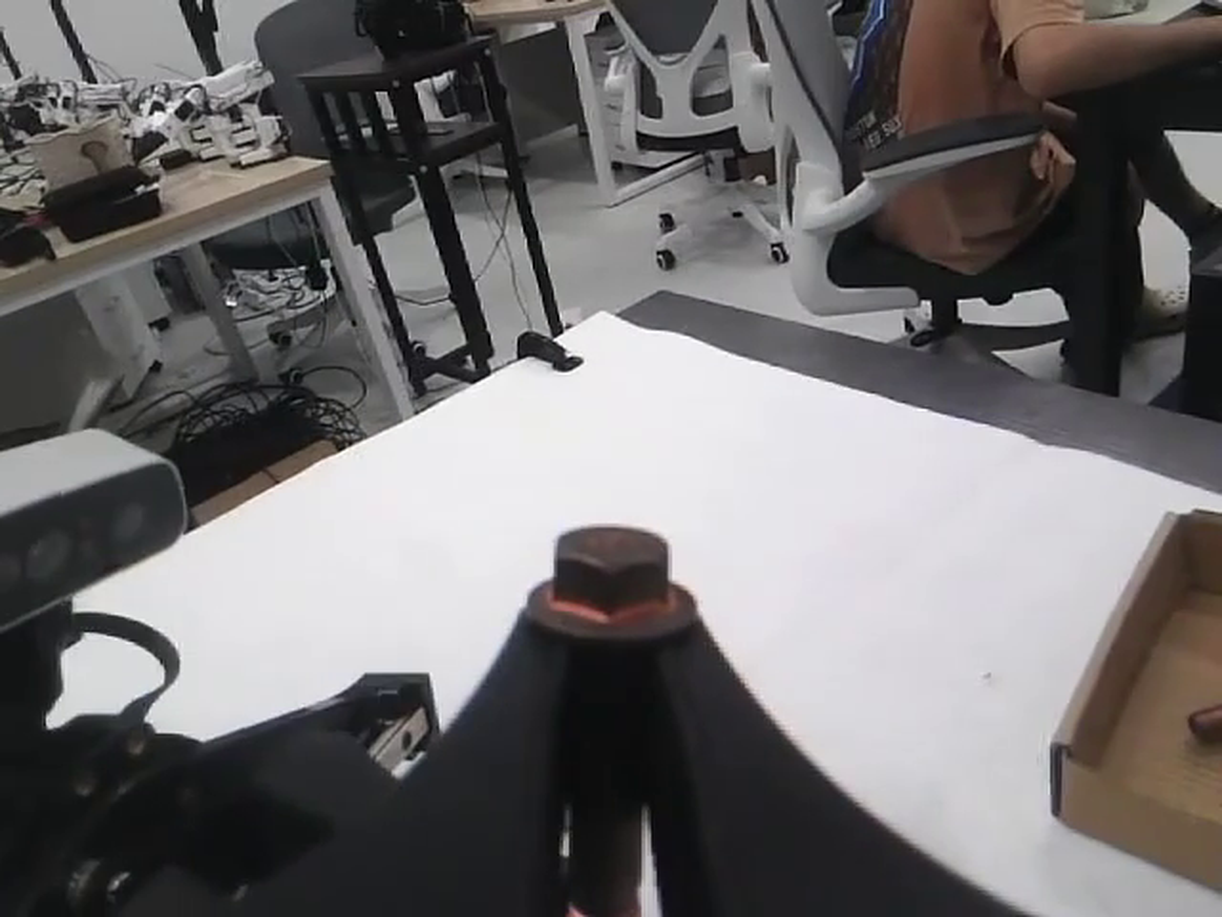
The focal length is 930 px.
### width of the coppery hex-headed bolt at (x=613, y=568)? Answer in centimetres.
Approximately 1.3 cm.

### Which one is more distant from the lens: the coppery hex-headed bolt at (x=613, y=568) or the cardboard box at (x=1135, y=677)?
The cardboard box.

